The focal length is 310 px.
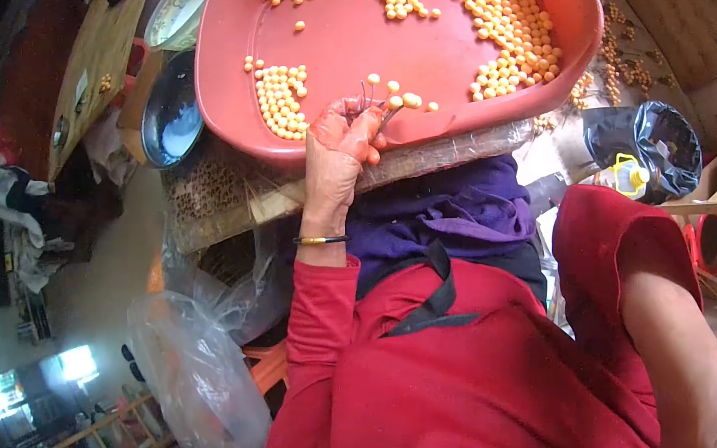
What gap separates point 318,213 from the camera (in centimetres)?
29.0

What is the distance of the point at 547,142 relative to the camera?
723mm

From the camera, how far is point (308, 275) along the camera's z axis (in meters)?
0.32

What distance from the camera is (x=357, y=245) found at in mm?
484

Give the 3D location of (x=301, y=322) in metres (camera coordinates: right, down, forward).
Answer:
(-0.067, 0.109, 0.332)

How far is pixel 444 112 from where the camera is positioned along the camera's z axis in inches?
13.18

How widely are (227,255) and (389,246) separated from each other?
509 mm

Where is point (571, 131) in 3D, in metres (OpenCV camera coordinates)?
(0.597, -0.281, 0.701)

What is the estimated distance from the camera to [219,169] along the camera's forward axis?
0.44 m

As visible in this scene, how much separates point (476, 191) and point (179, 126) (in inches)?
19.82

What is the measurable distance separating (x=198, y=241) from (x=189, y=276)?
1.247ft

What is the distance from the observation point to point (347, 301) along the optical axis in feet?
1.13

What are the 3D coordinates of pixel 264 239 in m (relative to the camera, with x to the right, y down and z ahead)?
(-0.209, 0.033, 0.658)

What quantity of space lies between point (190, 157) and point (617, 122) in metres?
0.90

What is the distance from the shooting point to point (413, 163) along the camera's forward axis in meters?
0.36

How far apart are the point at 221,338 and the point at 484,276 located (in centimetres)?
57.9

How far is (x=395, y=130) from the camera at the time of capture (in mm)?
349

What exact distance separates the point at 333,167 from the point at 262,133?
17.0cm
